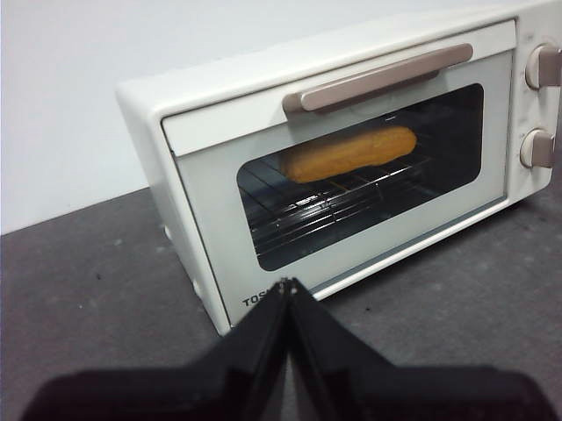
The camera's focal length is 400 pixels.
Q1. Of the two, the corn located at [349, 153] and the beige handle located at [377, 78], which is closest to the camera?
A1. The beige handle.

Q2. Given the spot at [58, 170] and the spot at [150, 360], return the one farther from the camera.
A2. The spot at [58, 170].

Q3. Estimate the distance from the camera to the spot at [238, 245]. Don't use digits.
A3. Twenty-seven centimetres.

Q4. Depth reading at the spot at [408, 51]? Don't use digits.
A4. Twenty-eight centimetres.

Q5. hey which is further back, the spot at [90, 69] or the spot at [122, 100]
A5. The spot at [90, 69].

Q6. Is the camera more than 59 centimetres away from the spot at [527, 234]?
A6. No.

